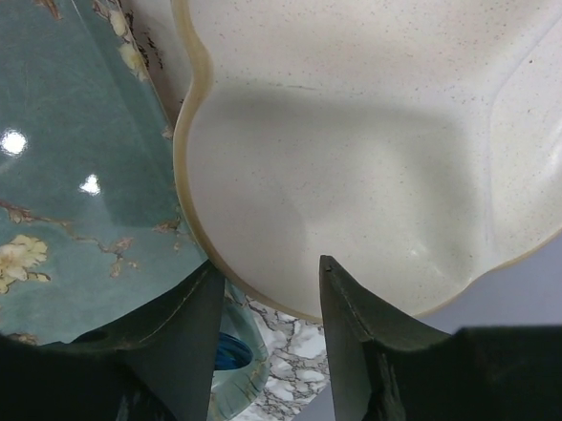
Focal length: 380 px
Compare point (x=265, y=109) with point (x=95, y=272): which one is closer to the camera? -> point (x=265, y=109)
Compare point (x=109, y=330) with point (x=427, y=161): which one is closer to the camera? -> point (x=109, y=330)
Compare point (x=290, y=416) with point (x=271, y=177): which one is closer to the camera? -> point (x=271, y=177)
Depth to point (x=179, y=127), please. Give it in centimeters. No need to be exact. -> 10 cm
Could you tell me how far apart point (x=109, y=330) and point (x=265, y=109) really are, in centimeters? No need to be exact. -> 7 cm
